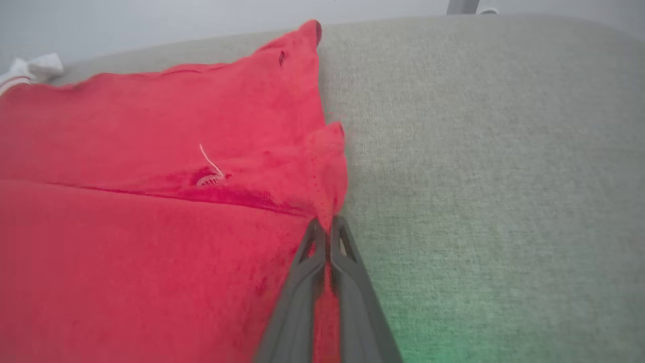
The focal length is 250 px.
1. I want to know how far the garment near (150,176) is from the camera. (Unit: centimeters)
15.8 cm
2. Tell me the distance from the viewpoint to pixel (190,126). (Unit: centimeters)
17.7 cm
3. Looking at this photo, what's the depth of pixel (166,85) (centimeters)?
20.0 cm
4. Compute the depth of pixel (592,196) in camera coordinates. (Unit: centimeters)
14.2 cm
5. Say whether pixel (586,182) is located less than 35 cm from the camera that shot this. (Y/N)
Y
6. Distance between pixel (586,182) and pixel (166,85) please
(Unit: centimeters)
30.5 cm
